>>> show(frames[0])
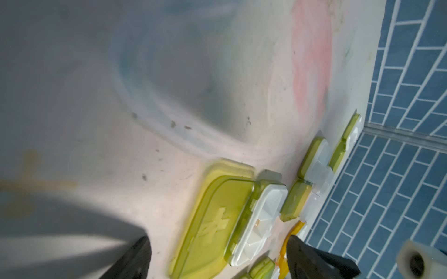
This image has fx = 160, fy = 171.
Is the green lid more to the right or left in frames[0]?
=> right
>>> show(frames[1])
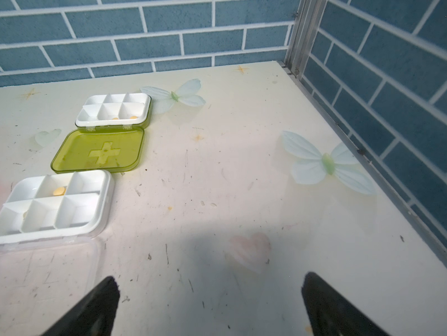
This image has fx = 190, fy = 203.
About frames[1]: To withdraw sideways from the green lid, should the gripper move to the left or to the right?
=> right
